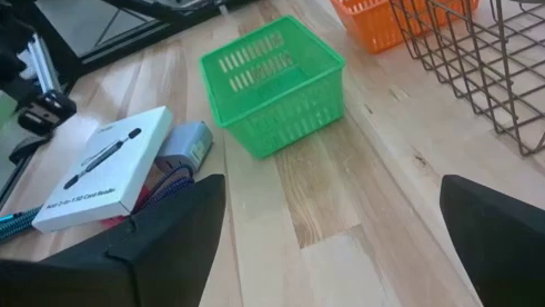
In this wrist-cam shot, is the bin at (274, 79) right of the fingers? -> no
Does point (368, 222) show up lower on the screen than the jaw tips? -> yes
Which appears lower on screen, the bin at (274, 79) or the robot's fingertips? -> the robot's fingertips
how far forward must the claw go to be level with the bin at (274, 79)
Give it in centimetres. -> 31.0 cm
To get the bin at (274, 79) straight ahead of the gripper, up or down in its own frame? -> down
